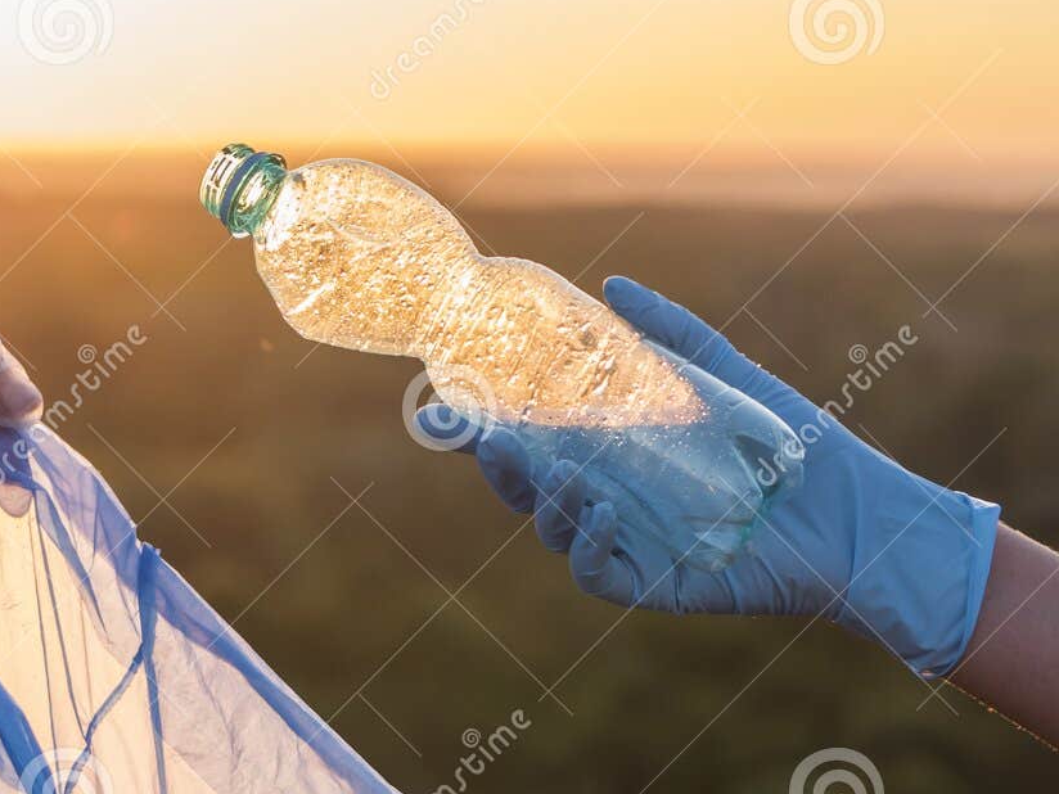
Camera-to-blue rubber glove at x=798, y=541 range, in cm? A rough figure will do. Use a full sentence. The camera sees the blue rubber glove at x=798, y=541 at a depth of 70 cm.
